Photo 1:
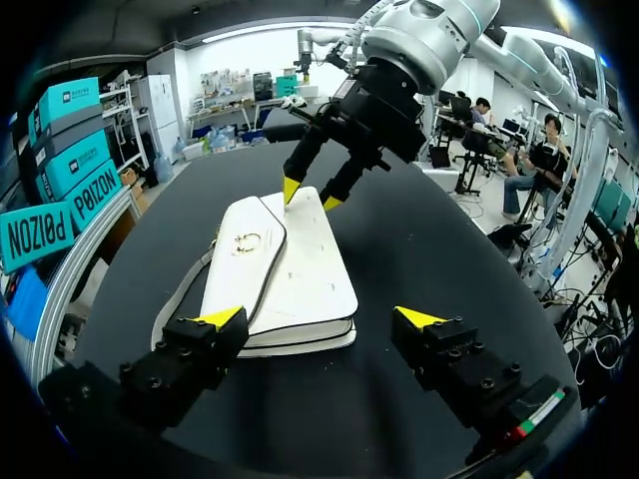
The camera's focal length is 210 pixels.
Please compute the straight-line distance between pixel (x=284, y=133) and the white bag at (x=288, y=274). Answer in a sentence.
From pixel (x=284, y=133) to the white bag at (x=288, y=274) it is 101.7 cm.
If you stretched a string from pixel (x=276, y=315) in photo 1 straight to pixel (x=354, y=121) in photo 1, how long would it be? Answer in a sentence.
The distance from pixel (x=276, y=315) in photo 1 to pixel (x=354, y=121) in photo 1 is 17.7 cm.
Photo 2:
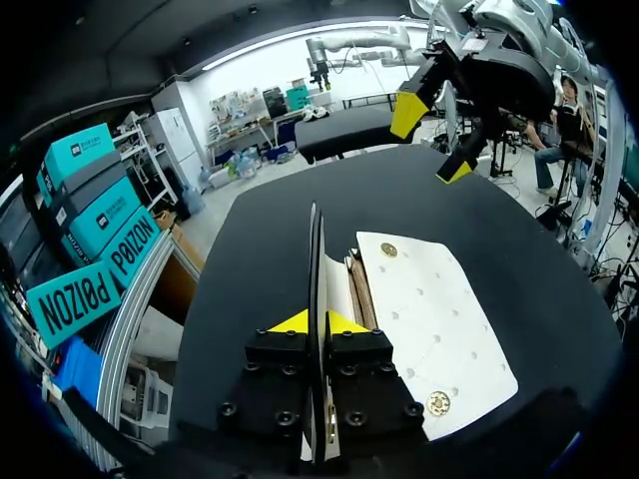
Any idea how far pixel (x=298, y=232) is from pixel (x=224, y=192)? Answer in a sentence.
Pixel (x=298, y=232) and pixel (x=224, y=192) sit about 336.5 cm from each other.
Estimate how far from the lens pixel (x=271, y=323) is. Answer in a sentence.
Pixel (x=271, y=323) is at a depth of 27.8 cm.
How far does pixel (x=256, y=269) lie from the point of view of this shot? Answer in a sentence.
The range from the camera to pixel (x=256, y=269) is 37.9 cm.
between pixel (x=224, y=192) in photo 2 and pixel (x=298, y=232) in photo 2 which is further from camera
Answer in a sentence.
Of the two, pixel (x=224, y=192) in photo 2 and pixel (x=298, y=232) in photo 2, the farther is pixel (x=224, y=192) in photo 2.
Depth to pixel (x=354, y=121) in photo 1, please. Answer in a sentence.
In camera coordinates, pixel (x=354, y=121) in photo 1 has a depth of 16.6 cm.
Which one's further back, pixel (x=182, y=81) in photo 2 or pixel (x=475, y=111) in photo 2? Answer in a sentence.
Of pixel (x=182, y=81) in photo 2 and pixel (x=475, y=111) in photo 2, the one sitting further away is pixel (x=182, y=81) in photo 2.
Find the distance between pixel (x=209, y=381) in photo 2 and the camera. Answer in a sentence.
The camera is separated from pixel (x=209, y=381) in photo 2 by 21.7 cm.
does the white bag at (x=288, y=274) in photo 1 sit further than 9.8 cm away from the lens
yes
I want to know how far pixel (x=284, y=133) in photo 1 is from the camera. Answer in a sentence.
Pixel (x=284, y=133) in photo 1 sits 100.5 cm from the camera.
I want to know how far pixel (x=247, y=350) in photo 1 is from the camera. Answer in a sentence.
Along the camera's viewing axis, pixel (x=247, y=350) in photo 1 is 16.4 cm out.
